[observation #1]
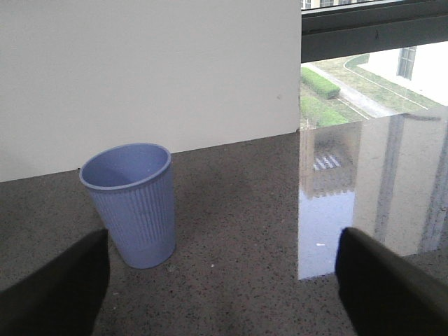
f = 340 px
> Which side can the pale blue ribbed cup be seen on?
left
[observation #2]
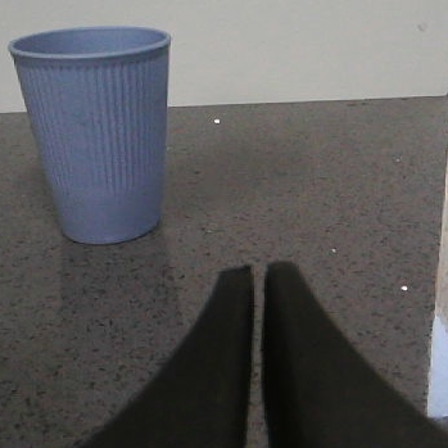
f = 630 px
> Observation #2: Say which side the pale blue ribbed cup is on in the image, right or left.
left
